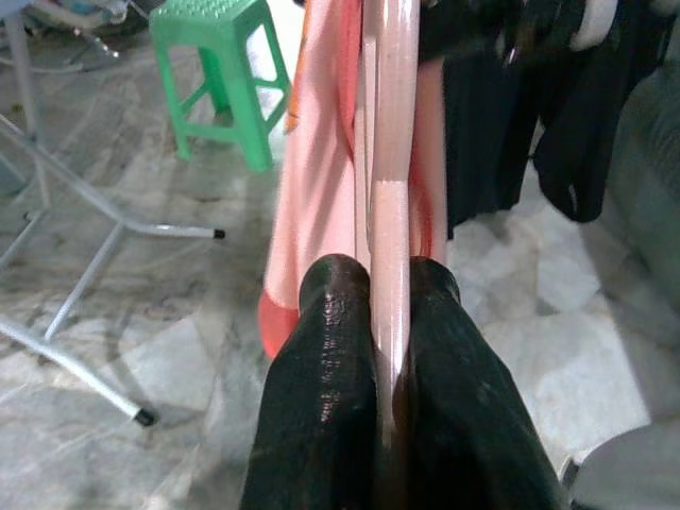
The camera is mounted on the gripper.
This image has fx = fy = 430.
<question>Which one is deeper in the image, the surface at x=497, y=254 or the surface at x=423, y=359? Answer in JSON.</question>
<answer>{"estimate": "surface at x=497, y=254"}</answer>
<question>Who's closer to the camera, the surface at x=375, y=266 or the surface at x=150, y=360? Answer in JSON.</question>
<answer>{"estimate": "surface at x=375, y=266"}</answer>
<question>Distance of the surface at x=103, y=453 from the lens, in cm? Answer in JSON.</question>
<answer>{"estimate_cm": 81.7}</answer>
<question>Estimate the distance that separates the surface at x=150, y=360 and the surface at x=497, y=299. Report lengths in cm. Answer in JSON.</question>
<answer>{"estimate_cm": 79.9}</answer>
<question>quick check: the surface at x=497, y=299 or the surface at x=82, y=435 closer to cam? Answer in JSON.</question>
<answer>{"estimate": "surface at x=82, y=435"}</answer>
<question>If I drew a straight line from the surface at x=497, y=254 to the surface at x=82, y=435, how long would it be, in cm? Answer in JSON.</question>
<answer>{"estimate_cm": 101.2}</answer>
